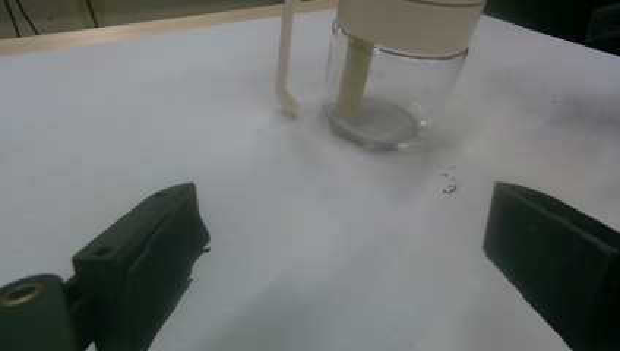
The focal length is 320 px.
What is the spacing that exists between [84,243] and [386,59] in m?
0.178

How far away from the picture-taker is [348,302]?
0.457 ft

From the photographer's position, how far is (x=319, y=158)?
0.207m

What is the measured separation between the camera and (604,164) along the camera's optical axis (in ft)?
0.783

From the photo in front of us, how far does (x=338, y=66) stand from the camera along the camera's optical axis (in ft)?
0.647

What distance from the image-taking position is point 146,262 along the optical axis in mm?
66

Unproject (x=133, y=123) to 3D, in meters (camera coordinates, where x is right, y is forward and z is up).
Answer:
(-0.118, 0.212, 0.035)

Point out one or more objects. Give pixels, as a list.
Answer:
- cream spoon handle (287, 59)

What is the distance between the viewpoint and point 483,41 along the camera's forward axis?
0.413 meters

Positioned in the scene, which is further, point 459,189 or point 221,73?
point 221,73

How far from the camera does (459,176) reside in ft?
0.687

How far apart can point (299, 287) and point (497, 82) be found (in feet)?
1.008

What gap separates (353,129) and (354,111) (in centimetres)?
1.4

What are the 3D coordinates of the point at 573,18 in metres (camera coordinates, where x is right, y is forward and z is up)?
(0.588, 0.703, 0.351)

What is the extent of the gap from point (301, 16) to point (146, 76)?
228 mm

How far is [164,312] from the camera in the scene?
0.072 metres

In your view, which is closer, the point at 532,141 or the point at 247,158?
the point at 247,158

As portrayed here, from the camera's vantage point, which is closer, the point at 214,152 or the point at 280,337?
the point at 280,337
